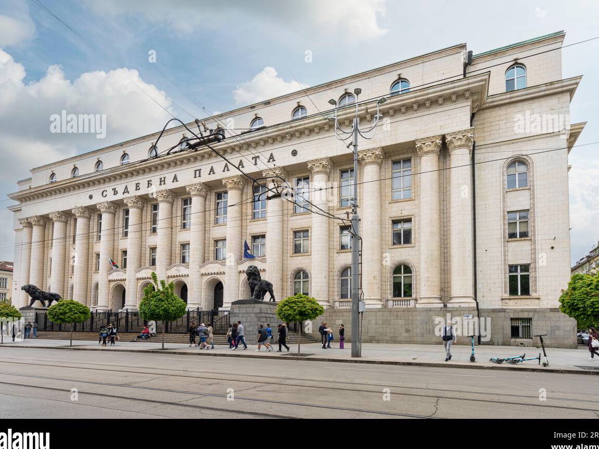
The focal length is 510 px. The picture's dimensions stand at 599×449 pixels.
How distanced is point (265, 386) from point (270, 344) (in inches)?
681

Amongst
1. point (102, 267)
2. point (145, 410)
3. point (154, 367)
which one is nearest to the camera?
point (145, 410)

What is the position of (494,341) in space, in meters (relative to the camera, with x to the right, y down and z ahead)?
(12.23, 7.36, 32.08)

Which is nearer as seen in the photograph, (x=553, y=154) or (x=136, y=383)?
(x=136, y=383)

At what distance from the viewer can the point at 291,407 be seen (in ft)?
31.9

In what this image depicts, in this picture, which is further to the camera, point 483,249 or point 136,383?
point 483,249

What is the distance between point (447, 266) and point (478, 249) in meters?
2.35

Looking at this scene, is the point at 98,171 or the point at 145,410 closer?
the point at 145,410

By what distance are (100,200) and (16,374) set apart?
40056 mm

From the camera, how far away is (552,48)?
111 ft

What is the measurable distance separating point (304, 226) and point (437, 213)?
1106cm

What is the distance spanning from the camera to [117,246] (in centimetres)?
5259

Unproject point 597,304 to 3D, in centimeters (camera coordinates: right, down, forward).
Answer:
(1099, 293, 1872)

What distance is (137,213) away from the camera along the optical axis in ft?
165

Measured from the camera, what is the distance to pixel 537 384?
1408cm

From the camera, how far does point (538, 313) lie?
31.3m

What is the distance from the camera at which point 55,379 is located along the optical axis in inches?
567

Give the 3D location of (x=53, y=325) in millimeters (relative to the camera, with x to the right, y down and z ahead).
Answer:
(-22530, 9237, 47492)

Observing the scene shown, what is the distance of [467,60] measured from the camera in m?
36.2

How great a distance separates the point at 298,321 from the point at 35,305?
140 feet

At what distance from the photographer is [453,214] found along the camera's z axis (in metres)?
33.3

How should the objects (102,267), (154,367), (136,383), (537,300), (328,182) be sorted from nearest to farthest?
(136,383)
(154,367)
(537,300)
(328,182)
(102,267)

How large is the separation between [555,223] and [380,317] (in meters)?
12.6
